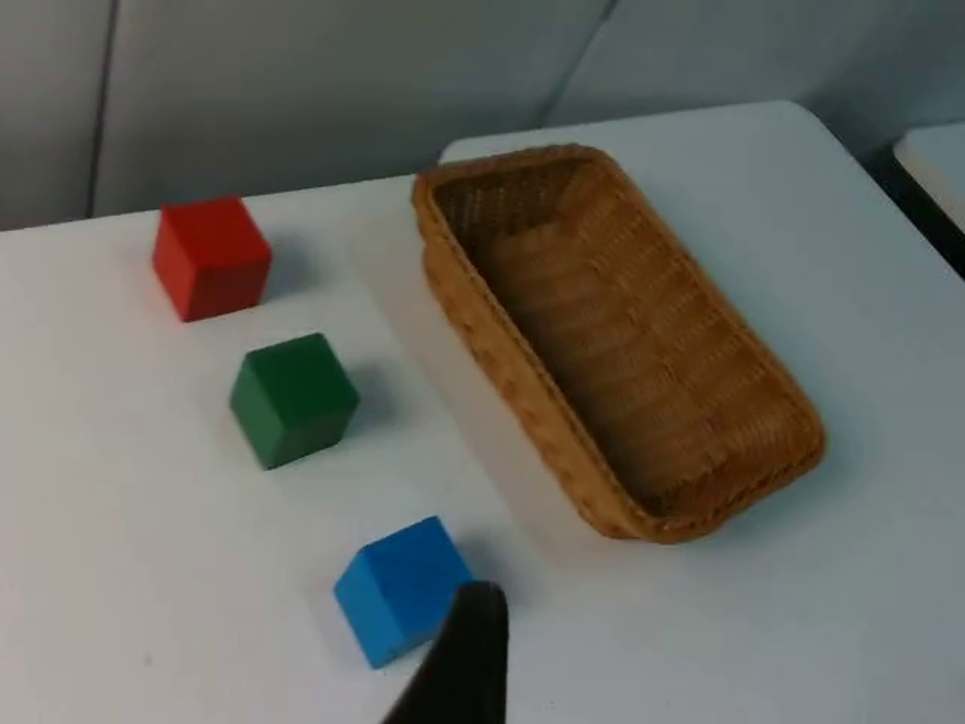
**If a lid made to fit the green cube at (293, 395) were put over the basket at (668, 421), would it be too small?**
yes

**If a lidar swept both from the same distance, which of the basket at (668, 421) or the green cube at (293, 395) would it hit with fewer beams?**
the green cube

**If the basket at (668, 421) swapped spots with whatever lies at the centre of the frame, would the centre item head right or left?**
right

